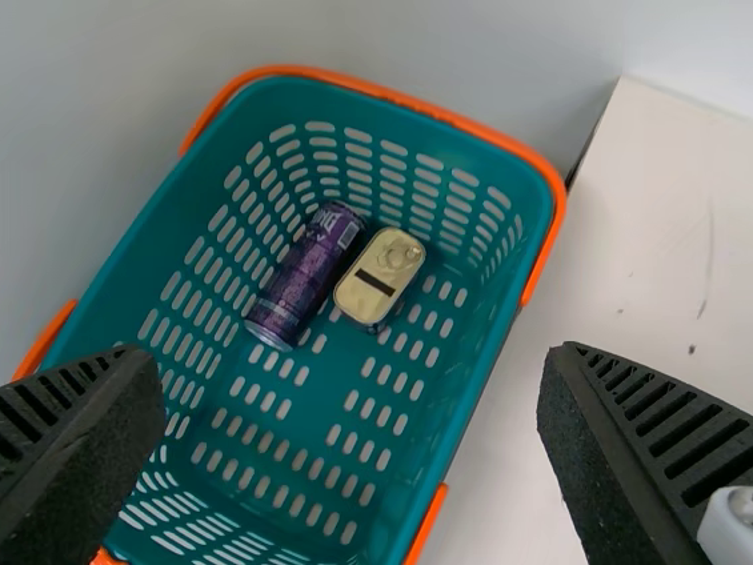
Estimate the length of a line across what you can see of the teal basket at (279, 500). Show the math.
True span ~ 25.7 cm
Edges: (105, 263), (464, 428)
Apparent span = sqrt((464 - 105)**2 + (428 - 263)**2) = 395 px
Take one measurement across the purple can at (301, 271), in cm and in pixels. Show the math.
True span ~ 5.3 cm
Edges: (284, 260), (329, 290)
Apparent span = sqrt((329 - 284)**2 + (290 - 260)**2) = 54 px
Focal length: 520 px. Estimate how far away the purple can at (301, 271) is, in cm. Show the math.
Distance = focal length * true span / apparent span = 520 * 5.3 / 54 = 51.0 cm
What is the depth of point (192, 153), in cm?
37.3
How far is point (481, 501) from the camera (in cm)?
35.6
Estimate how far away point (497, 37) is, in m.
0.499
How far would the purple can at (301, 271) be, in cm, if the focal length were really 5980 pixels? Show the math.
Distance = focal length * true span / apparent span = 5980 * 5.3 / 54 = 586.9 cm
